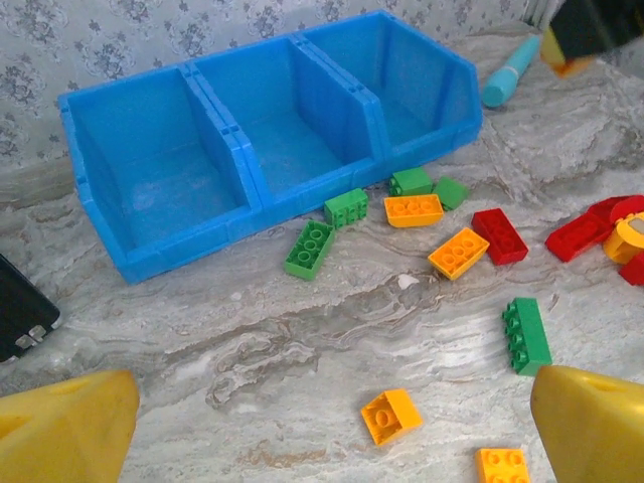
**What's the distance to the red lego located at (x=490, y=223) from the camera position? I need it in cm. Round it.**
44

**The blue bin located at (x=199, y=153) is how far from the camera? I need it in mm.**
552

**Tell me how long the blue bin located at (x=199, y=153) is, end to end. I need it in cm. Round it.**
45

